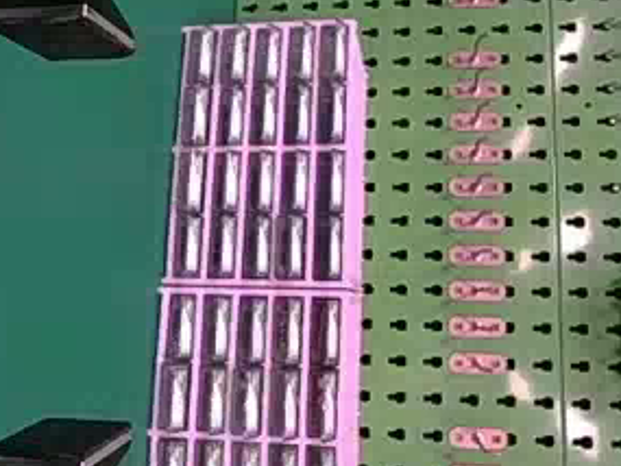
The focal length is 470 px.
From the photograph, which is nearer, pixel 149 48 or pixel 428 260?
pixel 149 48

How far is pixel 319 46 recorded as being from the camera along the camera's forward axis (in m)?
0.573

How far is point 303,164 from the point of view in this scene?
554mm

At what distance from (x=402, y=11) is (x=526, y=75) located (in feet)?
0.705

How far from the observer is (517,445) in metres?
0.591

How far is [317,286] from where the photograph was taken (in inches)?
20.78

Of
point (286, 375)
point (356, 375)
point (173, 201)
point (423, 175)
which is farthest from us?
point (423, 175)

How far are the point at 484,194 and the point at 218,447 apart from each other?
471 millimetres

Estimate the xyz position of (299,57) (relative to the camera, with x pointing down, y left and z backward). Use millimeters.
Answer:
(-213, 12, -578)

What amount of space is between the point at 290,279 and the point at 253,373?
0.109 meters

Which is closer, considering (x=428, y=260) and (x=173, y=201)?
(x=173, y=201)

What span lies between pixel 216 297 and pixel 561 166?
1.638 ft

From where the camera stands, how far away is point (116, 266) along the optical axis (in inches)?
19.22

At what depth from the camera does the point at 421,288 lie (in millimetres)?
651

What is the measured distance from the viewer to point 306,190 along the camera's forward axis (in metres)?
0.549

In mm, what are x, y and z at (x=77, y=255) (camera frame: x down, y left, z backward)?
(20, 203, -438)

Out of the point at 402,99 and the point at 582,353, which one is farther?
the point at 402,99

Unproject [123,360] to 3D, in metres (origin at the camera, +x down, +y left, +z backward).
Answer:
(0.129, 0.188, -0.498)

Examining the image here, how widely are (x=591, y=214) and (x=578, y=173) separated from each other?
0.203 ft

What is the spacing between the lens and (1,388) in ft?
1.189

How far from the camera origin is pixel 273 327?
529 millimetres

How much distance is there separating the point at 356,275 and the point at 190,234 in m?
0.213

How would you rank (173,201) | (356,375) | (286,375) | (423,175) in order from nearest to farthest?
(286,375) → (173,201) → (356,375) → (423,175)
